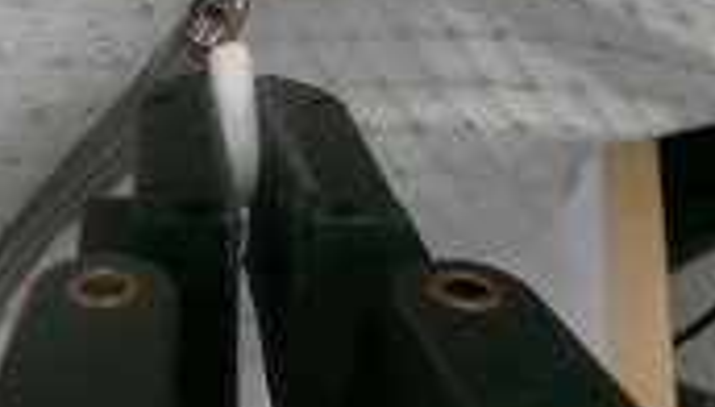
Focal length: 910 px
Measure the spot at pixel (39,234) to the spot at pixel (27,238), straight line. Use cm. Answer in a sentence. A string stretched from the spot at pixel (39,234) to the spot at pixel (27,238) would measure 0.2 centimetres.
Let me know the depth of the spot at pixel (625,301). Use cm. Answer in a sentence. The spot at pixel (625,301) appears at a camera distance of 19.9 centimetres.
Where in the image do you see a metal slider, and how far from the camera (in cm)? (218,6), 14.5 centimetres
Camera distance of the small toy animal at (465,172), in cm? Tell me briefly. I can't see the small toy animal here.
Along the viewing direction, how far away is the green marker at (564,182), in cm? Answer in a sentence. I don't see the green marker anywhere in the frame.
